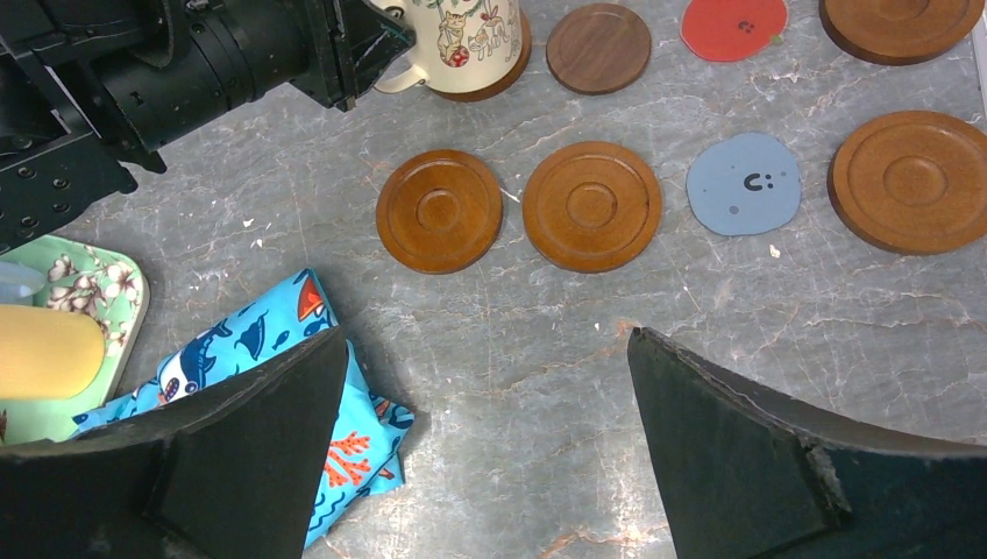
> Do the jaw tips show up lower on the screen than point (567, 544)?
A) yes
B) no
B) no
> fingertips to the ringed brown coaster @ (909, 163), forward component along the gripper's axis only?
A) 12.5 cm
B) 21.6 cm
B) 21.6 cm
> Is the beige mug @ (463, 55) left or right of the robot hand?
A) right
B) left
B) left
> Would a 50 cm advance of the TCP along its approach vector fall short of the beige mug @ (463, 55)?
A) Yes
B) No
B) No
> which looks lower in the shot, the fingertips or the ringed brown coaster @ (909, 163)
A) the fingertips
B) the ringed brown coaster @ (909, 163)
A) the fingertips
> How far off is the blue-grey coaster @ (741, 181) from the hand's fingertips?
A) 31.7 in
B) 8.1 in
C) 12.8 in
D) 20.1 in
C) 12.8 in
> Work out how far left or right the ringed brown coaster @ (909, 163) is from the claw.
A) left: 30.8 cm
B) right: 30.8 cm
B) right: 30.8 cm
